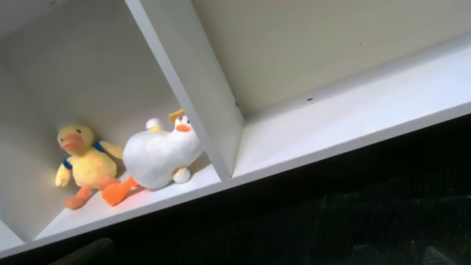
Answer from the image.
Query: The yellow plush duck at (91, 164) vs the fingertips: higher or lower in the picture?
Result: higher
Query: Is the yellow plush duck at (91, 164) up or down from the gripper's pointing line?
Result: down
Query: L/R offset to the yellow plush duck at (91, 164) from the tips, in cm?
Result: left by 26.0 centimetres
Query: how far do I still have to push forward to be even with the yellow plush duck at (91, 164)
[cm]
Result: 31.0 centimetres
